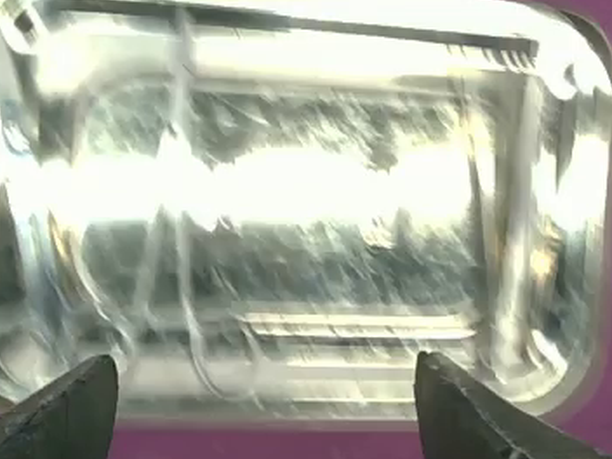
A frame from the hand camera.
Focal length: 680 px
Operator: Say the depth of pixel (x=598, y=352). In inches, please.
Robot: I'd say 11.0 in.
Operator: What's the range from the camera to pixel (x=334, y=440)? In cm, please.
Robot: It's roughly 26.4 cm from the lens.
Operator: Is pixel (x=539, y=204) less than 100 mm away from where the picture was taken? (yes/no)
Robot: No
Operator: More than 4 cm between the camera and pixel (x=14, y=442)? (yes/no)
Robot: Yes
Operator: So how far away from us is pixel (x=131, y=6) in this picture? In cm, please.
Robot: Estimated at 24.7 cm.
